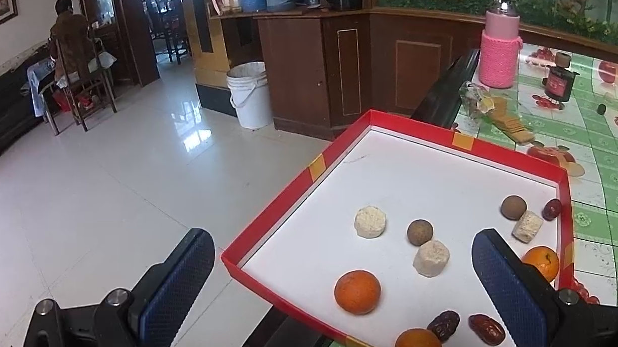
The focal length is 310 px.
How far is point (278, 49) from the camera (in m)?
1.604
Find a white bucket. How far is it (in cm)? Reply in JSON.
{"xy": [247, 80], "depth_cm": 180.8}
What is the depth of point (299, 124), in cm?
183.0
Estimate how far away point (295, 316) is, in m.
0.192
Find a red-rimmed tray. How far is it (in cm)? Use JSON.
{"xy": [411, 169], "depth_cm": 33.9}
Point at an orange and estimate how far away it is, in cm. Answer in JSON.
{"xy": [540, 257], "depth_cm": 19.9}
